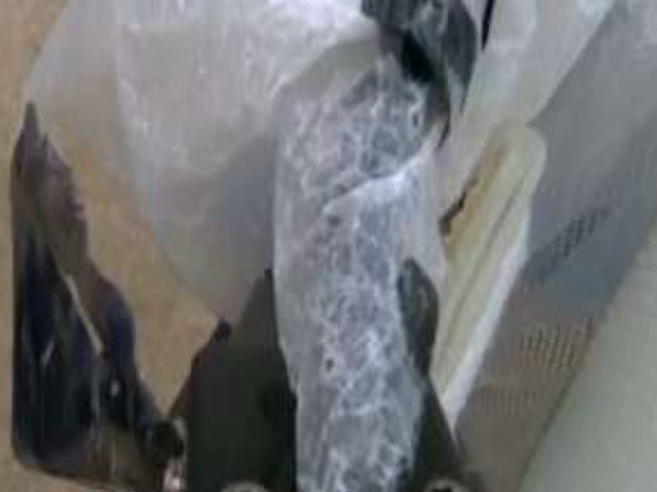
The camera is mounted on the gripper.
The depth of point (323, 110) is 5.0 inches.
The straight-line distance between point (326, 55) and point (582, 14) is 2.4 inches.
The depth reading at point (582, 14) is 6.3 inches.
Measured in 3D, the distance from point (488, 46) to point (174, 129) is 2.3 inches.
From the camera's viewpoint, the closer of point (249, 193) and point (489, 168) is point (249, 193).
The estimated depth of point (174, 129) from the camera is 5.5 inches.
